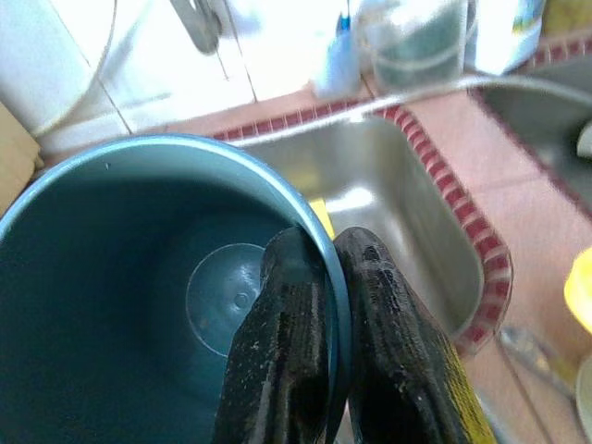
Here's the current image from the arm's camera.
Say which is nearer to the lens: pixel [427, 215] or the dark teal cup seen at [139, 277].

Should be the dark teal cup seen at [139, 277].

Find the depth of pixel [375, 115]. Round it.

Maybe 17 inches.

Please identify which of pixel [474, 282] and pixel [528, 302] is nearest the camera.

Pretty sure it's pixel [528, 302].

